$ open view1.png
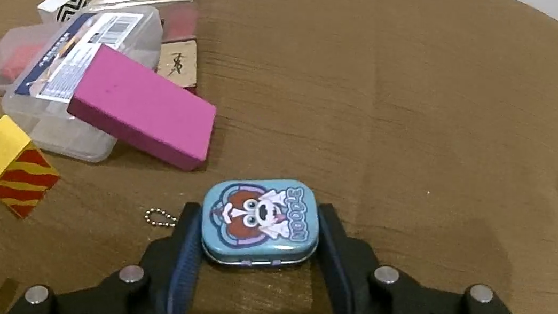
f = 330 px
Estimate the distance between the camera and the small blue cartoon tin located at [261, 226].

Roughly 4.0 inches.

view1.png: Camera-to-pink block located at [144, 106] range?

Roughly 4.9 inches.

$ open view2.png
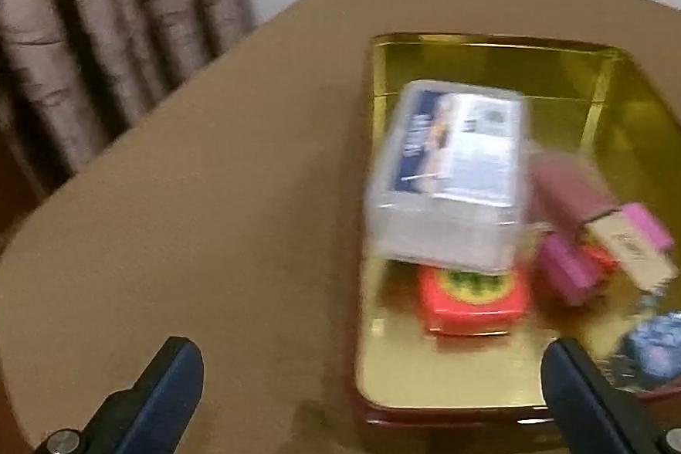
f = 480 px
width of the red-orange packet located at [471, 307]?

Roughly 1.0 inches.

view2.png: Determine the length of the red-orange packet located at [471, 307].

Roughly 1.8 inches.

